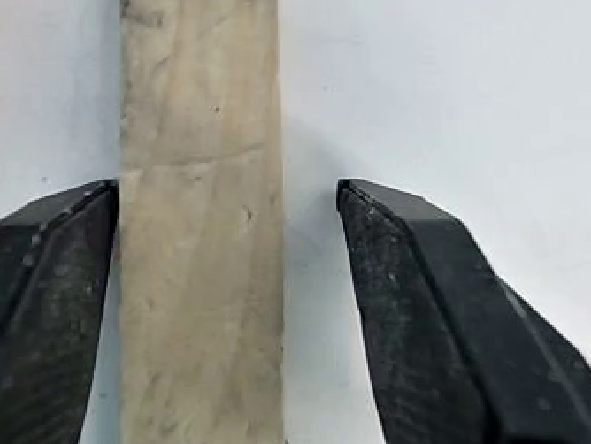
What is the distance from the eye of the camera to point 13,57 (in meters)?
0.099

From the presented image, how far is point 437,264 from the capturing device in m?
0.070

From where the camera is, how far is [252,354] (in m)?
0.090

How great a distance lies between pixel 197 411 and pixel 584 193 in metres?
0.083

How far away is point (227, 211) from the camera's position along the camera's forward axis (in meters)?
0.090

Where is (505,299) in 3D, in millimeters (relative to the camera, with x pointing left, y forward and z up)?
(-24, 67, -9)

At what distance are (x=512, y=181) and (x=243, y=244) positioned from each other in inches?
2.19

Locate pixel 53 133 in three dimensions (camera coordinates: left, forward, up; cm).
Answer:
(4.8, 10.1, 1.8)

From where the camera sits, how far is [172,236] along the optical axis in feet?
0.293

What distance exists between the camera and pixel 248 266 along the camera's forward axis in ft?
0.295

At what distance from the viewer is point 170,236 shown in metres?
0.089

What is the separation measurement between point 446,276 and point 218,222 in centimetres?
3.8

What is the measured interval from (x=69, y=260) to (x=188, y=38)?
4.3cm

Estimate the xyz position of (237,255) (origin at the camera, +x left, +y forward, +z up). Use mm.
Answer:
(10, 90, -6)

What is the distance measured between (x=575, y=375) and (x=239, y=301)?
0.047 meters

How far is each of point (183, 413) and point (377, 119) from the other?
6.5 centimetres

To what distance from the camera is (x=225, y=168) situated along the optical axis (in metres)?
0.090

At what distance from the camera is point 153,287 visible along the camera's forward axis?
0.088 metres
